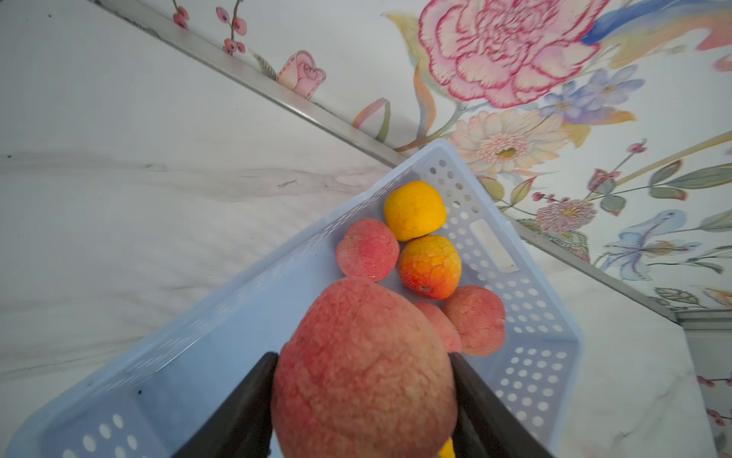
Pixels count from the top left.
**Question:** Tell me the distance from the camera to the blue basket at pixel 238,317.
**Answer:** 20.9 cm.

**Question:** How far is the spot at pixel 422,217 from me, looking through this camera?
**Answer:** 25.4 cm.

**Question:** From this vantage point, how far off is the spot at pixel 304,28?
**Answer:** 26.5 cm.

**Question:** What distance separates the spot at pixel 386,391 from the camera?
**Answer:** 6.8 cm.

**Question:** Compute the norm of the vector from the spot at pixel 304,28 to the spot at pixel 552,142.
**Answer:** 31.7 cm.

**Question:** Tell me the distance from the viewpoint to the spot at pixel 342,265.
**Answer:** 23.6 cm.

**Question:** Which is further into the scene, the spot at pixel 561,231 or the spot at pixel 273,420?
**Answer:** The spot at pixel 561,231.

